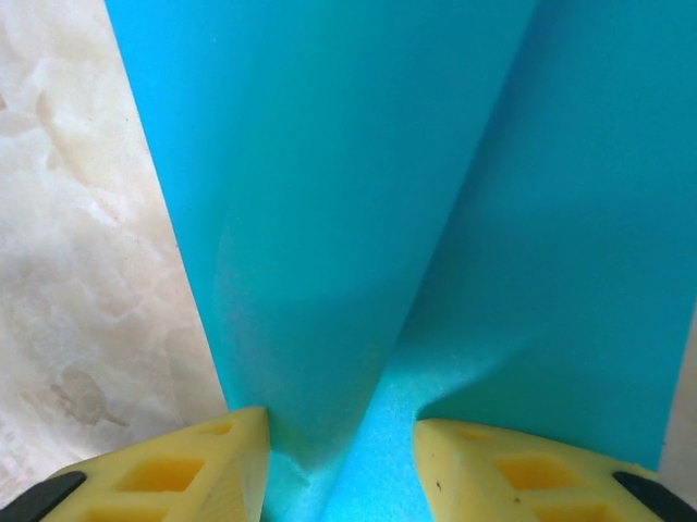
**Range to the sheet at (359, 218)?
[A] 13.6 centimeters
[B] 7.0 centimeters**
B

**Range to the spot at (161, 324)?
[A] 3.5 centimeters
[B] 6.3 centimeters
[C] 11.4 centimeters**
C

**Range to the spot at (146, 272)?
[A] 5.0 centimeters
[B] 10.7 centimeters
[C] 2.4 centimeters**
B

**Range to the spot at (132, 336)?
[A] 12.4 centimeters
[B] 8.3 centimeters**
A

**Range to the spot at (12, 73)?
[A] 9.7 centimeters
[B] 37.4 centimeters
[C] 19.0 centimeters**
A

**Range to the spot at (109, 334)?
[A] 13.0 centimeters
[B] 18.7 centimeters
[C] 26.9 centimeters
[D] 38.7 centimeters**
A

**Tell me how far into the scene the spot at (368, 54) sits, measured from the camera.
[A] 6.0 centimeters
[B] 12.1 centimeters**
A

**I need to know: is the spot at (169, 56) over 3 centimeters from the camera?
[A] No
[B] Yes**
B

